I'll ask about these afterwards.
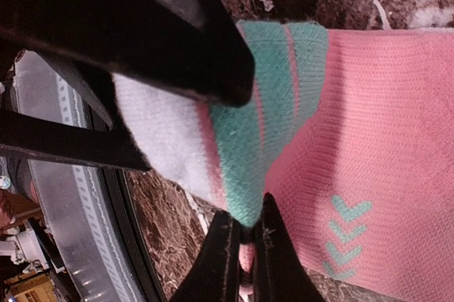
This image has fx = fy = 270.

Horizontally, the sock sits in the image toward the right.
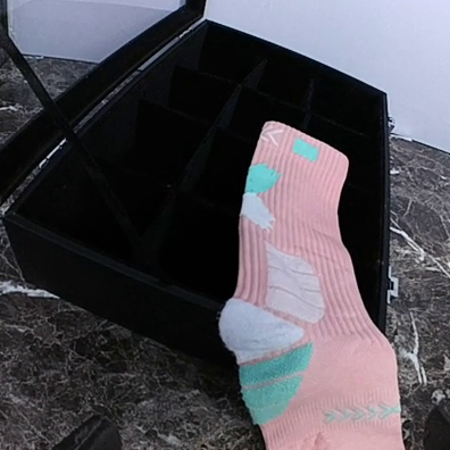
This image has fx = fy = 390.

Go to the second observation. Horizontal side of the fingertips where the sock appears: right
